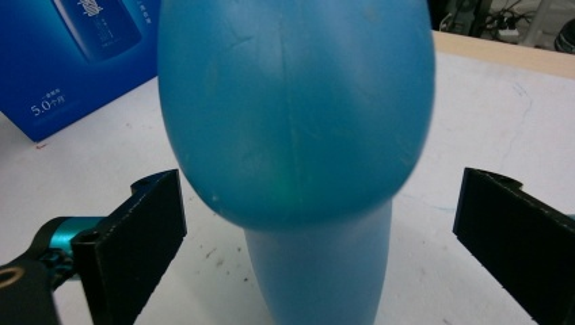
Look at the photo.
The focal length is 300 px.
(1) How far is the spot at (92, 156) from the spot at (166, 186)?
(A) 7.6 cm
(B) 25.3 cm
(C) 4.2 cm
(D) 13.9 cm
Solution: B
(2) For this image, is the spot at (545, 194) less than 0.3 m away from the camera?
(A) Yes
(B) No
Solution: A
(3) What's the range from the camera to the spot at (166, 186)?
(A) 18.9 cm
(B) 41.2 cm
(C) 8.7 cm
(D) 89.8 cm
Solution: C
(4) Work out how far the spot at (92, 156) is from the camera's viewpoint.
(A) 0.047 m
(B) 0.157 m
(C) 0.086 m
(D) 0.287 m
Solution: D
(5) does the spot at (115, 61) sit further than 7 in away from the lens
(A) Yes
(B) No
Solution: A
